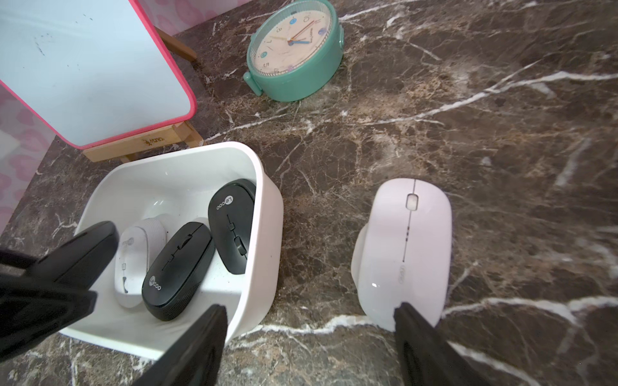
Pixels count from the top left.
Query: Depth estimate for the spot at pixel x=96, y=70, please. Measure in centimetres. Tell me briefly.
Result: The z-distance from the camera to the spot at pixel x=96, y=70 is 25.1 centimetres.
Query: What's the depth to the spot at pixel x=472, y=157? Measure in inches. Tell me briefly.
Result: The z-distance from the camera to the spot at pixel x=472, y=157 is 7.3 inches.
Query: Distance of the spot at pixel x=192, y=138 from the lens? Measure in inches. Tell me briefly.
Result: In this image, the depth of the spot at pixel x=192, y=138 is roughly 11.8 inches.
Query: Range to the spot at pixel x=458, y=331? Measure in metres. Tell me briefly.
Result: The range from the camera to the spot at pixel x=458, y=331 is 0.151 metres.
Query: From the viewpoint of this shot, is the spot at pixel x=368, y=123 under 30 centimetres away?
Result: Yes.
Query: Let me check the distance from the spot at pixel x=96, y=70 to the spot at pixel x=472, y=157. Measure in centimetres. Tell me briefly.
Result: distance from the spot at pixel x=96, y=70 to the spot at pixel x=472, y=157 is roughly 40.6 centimetres
